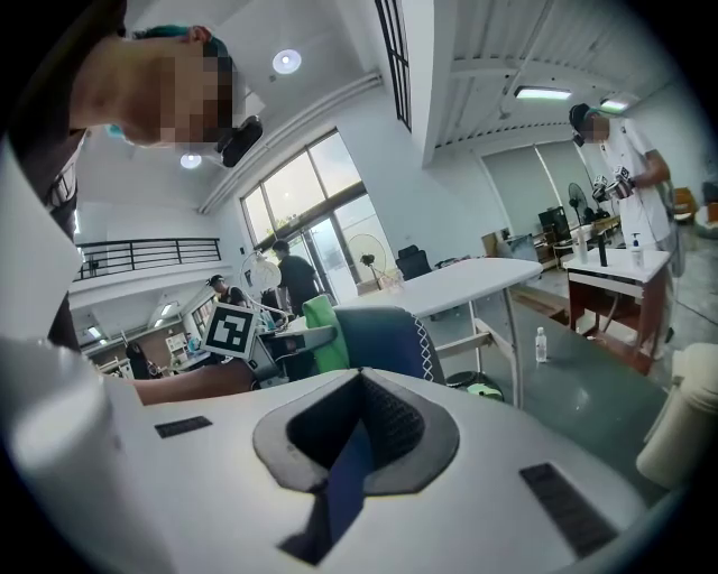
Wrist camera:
Operator: Estimate how far the point at [213, 190] lies from the point at [296, 244] in the physical scene. Measure in m.
Robot: 3.45
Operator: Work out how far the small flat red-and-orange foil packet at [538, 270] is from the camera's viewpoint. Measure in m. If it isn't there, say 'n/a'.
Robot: n/a
Operator: Need depth of the point at [469, 147] from the camera. Measure in m.
Robot: 2.49
